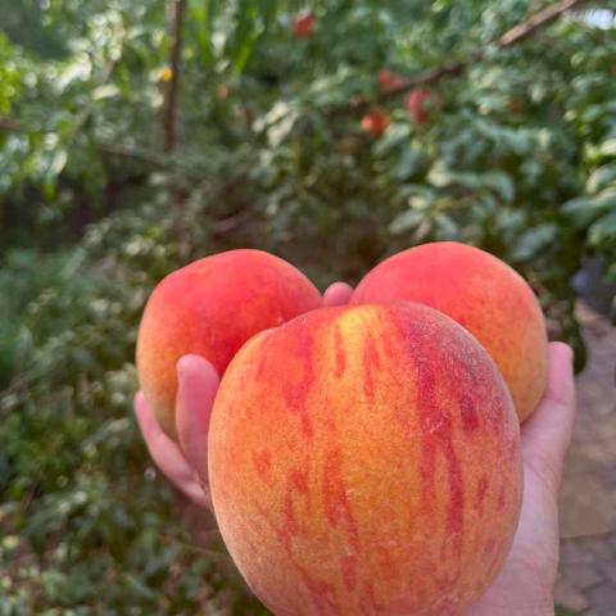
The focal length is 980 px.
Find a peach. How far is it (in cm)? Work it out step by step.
Pixel: (472, 306)
Edges: (395, 254), (547, 367)
Size in the image = sqrt((547 - 395)**2 + (367 - 254)**2) = 189 px
True size ~ 7.4 cm
Distance from the camera = focal length * true size / size in the image = 980 * 7.4 / 189 = 38.4 cm
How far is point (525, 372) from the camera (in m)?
0.382
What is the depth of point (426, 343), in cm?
32.1
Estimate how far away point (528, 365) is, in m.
0.382
